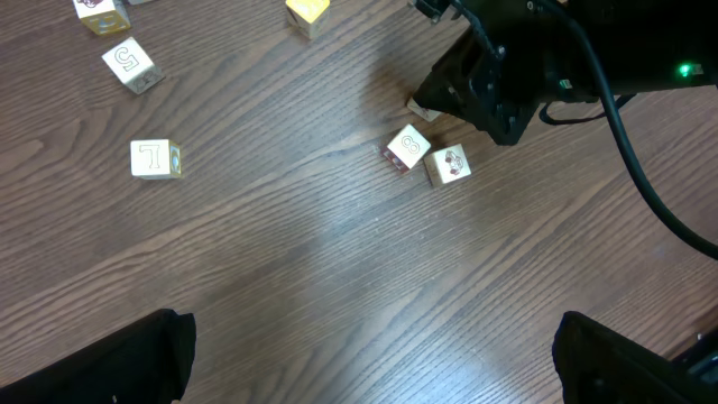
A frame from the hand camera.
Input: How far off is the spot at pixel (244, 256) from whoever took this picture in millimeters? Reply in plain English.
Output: About 336 mm from the camera.
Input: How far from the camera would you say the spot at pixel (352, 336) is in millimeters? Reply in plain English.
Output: 346 mm, roughly.
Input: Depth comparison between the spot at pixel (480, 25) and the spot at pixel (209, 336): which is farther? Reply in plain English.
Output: It would be the spot at pixel (209, 336).
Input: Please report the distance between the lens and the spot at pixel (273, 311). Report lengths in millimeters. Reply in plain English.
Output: Its depth is about 337 mm.
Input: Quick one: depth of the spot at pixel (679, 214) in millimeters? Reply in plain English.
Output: Estimated at 397 mm.
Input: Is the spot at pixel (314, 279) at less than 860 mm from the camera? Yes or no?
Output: Yes
